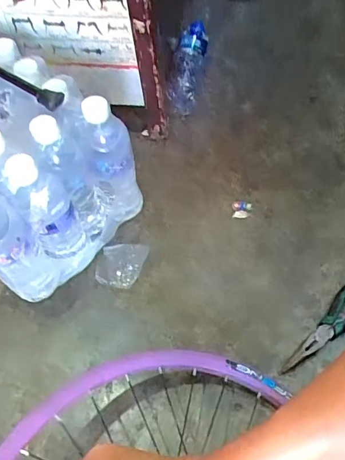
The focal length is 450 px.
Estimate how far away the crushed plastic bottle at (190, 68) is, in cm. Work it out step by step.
Endpoints: (189, 24), (186, 115)
Real size ≈ 17.2 cm
Size in pixels = √((189 − 186)² + (115 − 24)²) = 91 px
Depth = focal length × real size ÷ size in pixels = 450 × 17.2 ÷ 91 = 85.1 cm
